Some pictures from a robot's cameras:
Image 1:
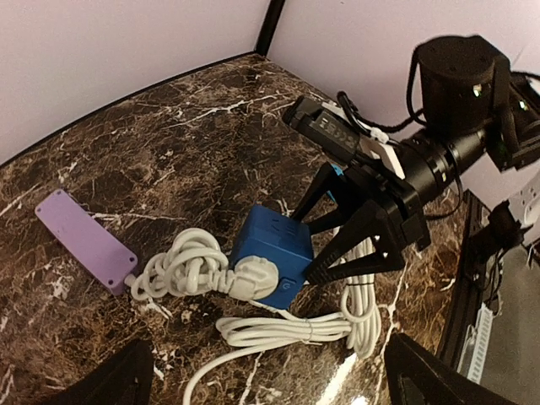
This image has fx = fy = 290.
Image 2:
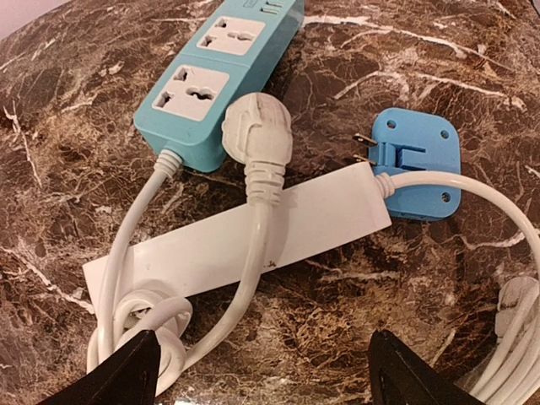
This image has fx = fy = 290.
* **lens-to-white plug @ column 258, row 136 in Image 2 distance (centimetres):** 11.4
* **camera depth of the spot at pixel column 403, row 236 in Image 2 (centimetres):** 15.8
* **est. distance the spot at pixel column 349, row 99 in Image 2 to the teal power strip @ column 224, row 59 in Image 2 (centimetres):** 8.7
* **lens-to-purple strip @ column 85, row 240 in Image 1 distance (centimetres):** 30.3
